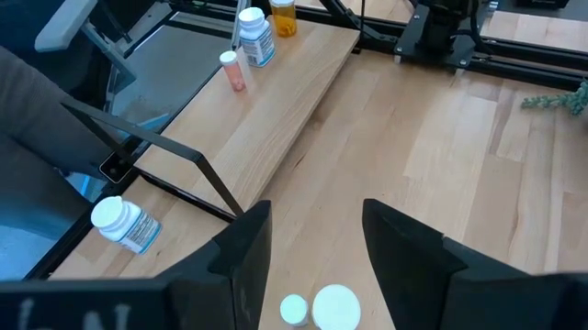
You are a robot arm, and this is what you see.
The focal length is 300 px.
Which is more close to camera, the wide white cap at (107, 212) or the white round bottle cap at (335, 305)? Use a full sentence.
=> Of the wide white cap at (107, 212) and the white round bottle cap at (335, 305), the shallower in depth is the white round bottle cap.
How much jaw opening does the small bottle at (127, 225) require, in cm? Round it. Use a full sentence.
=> To grasp the small bottle at (127, 225), the gripper must open about 5 cm.
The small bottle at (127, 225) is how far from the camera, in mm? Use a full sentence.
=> The small bottle at (127, 225) lies at roughly 363 mm from the camera.
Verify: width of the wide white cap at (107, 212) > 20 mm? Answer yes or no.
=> Yes.
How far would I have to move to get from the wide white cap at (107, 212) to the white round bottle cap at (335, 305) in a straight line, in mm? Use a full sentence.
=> The straight-line distance between the wide white cap at (107, 212) and the white round bottle cap at (335, 305) is 283 mm.
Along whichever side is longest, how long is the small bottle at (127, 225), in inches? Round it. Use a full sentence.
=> The longest visible dimension of the small bottle at (127, 225) is 4 in.
